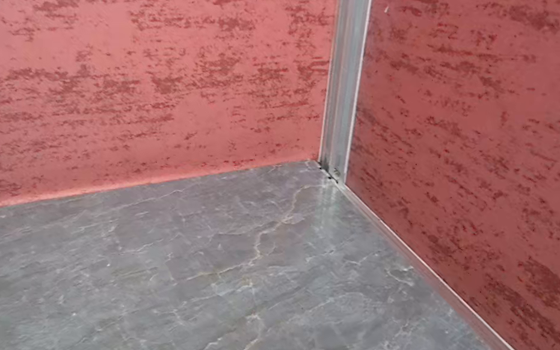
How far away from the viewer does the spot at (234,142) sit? 583 millimetres
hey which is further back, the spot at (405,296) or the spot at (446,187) the spot at (446,187)
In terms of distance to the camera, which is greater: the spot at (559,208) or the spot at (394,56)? the spot at (394,56)
